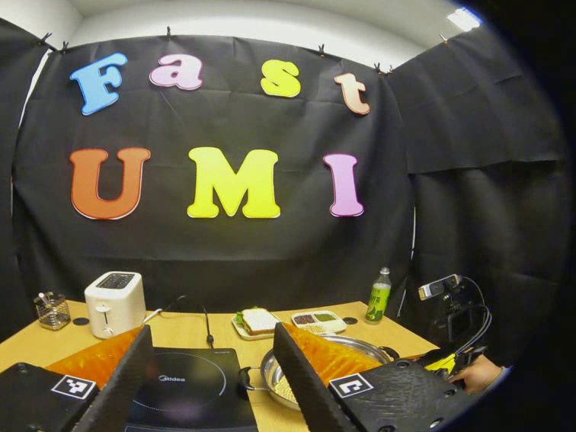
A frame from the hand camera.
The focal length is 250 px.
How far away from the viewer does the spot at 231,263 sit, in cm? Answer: 84.1
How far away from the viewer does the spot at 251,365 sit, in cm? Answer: 44.3
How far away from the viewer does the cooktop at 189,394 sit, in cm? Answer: 26.8
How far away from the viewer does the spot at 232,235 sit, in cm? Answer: 85.1
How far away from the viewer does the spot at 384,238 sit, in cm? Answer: 107.8
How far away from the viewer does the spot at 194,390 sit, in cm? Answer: 28.3
